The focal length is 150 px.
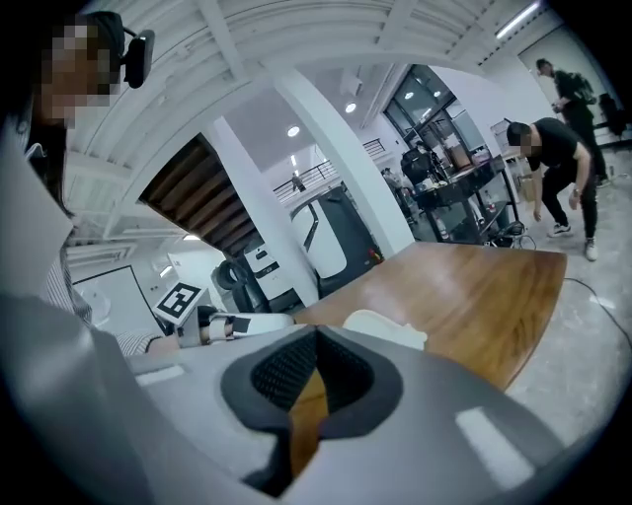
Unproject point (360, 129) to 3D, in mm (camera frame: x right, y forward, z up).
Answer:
(1900, 5391, 5308)

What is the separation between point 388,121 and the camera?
517.7 centimetres

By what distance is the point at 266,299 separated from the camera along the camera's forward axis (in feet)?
6.390

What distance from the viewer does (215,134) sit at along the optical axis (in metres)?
1.118

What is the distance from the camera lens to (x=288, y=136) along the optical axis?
5.108 m

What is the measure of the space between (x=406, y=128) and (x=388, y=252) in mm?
7129

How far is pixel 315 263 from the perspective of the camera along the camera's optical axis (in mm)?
1610

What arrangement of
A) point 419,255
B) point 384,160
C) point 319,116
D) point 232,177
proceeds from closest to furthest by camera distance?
point 419,255 < point 319,116 < point 232,177 < point 384,160

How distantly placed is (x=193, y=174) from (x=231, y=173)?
102.8cm

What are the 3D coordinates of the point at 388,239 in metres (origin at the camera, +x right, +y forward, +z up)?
(0.519, 1.033, 0.078)

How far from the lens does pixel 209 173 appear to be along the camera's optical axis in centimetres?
166.8

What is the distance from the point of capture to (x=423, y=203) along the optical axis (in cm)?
117.4

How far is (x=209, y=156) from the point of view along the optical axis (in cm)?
153.8

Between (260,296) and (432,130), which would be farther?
(432,130)

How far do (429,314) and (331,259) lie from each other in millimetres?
1234

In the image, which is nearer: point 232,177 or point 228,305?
point 232,177

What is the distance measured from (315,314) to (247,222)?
102.76 inches

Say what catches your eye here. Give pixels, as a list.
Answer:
- person [553, 167]
- pale soap dish [384, 328]
